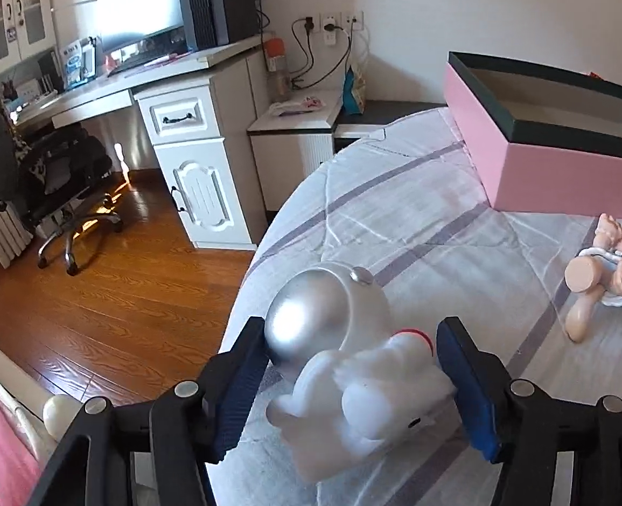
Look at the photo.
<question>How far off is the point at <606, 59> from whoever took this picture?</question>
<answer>79.5 centimetres</answer>
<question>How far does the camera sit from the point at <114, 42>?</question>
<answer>110.4 centimetres</answer>
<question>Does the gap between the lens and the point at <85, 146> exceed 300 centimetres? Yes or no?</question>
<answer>No</answer>
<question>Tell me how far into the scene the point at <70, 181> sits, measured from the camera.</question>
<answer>119.4 centimetres</answer>
